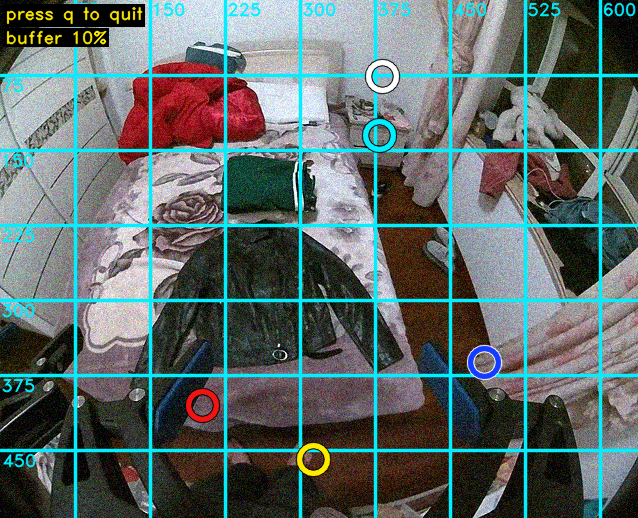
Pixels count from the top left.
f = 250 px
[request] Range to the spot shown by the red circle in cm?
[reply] The camera is separated from the spot shown by the red circle by 56.1 cm.
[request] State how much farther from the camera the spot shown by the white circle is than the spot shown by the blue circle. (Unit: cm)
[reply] Taking the spot shown by the blue circle as the reference, the spot shown by the white circle is farther away by 44.1 cm.
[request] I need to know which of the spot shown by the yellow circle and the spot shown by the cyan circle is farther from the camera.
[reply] Out of the spot shown by the yellow circle and the spot shown by the cyan circle, the one further from the camera is the spot shown by the cyan circle.
